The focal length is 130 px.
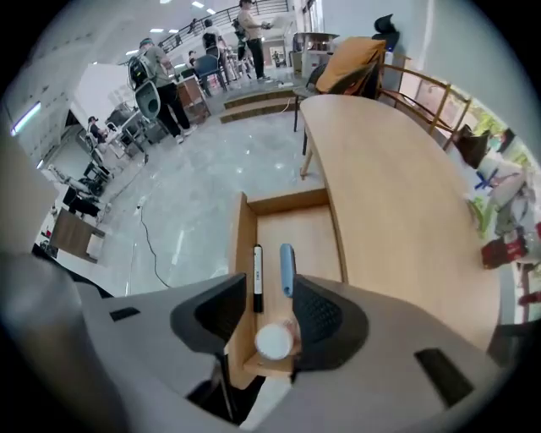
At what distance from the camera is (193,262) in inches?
25.58

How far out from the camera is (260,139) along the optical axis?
110.2 centimetres

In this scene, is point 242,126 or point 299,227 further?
point 242,126

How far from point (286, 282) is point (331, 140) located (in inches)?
12.93

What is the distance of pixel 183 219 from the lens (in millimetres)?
804

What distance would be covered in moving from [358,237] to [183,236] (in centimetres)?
91.8

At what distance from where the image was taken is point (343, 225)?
0.17m

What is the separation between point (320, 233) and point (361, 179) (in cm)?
14.5

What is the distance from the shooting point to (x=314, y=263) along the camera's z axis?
256 millimetres

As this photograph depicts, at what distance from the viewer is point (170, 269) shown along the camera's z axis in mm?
648

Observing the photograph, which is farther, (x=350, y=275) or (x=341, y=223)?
(x=341, y=223)

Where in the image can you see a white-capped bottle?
(274, 340)

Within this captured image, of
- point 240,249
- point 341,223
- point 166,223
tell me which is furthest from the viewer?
point 166,223

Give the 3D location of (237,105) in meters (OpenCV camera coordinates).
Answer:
(-0.496, -1.577, 1.504)

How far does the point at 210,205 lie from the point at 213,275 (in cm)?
44.7

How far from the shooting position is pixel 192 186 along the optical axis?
95.1cm

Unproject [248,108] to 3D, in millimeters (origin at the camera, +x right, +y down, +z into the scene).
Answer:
(-303, -1378, 1392)

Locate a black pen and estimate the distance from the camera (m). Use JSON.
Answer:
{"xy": [258, 275], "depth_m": 0.270}

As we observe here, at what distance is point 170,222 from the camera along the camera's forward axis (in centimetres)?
81.3
